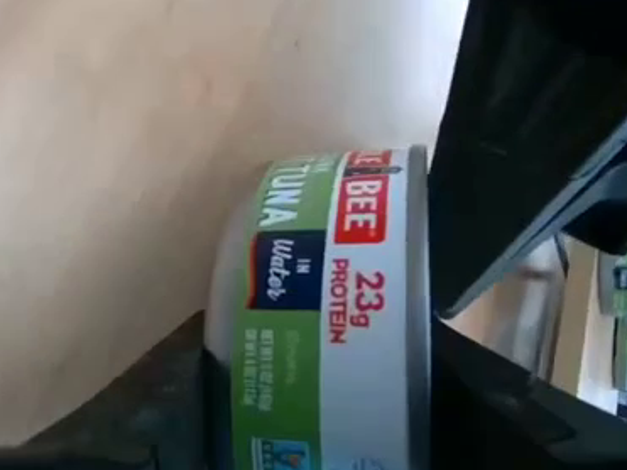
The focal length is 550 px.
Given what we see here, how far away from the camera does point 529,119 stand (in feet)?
0.366

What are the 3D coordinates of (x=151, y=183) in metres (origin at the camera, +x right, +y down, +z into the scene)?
(-0.027, -0.009, 0.088)

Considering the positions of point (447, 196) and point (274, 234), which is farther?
point (447, 196)

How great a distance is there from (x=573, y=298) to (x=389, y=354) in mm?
311

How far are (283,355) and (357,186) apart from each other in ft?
0.094

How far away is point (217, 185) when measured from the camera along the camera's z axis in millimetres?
101

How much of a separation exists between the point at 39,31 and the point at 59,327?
0.042 m

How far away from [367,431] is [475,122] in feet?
0.221

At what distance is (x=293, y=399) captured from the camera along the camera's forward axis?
7.8cm

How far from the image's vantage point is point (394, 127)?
0.158 m

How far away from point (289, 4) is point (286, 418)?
3.33 inches

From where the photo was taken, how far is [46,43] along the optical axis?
0.072 m

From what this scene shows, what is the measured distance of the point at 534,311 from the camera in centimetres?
30.6

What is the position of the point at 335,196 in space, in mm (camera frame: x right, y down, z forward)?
(3, -6, 87)

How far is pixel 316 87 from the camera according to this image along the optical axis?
0.411 feet

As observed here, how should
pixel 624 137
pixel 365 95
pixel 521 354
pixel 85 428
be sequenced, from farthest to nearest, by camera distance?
pixel 521 354 > pixel 365 95 > pixel 624 137 > pixel 85 428

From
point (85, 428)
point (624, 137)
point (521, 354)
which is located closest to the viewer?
point (85, 428)

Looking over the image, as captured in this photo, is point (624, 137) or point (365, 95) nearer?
point (624, 137)

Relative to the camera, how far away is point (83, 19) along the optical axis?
0.077m

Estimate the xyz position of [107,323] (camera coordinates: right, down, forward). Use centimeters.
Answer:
(-3.2, 1.4, 8.3)

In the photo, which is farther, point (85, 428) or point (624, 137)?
point (624, 137)

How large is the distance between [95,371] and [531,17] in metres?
0.105

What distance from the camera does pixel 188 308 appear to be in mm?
97
